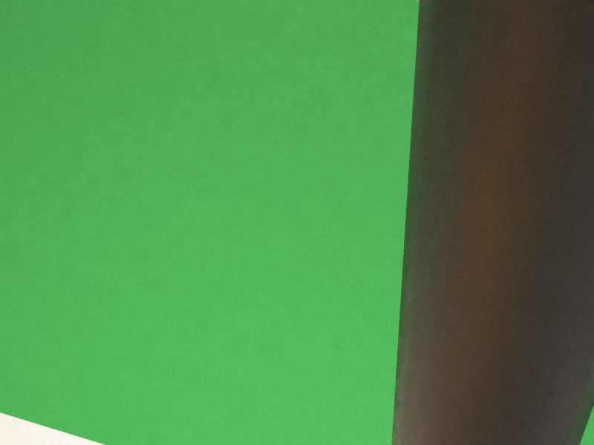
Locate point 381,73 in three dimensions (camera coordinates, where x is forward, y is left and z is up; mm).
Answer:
(2613, -302, 535)

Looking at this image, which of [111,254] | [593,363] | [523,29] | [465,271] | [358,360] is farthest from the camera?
[111,254]

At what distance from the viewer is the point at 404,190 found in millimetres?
2133

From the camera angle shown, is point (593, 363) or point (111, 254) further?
point (111, 254)

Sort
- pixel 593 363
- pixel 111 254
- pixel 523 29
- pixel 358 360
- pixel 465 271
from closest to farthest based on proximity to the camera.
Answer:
pixel 523 29, pixel 465 271, pixel 593 363, pixel 358 360, pixel 111 254

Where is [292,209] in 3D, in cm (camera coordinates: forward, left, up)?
(201.8, 1.1, 3.6)

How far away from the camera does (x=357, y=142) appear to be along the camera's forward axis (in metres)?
2.29

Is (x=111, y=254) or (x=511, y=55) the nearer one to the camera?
(x=511, y=55)

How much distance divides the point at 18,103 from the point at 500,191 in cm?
226.6

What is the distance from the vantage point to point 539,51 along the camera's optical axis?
0.537 feet

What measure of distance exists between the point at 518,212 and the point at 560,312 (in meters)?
0.04

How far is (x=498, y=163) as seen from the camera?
18.7cm

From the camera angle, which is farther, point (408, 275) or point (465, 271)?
point (408, 275)

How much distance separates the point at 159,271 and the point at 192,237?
14.4 cm

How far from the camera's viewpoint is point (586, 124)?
17.2 centimetres

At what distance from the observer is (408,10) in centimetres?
300.7

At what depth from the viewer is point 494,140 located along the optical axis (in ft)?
0.60

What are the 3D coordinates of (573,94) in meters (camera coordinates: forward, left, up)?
(0.168, -0.064, 0.029)

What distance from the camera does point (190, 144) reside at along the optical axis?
7.154 feet

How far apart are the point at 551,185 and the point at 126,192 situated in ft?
6.19

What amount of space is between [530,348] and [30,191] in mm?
1902

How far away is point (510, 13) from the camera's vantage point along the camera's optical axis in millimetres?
163
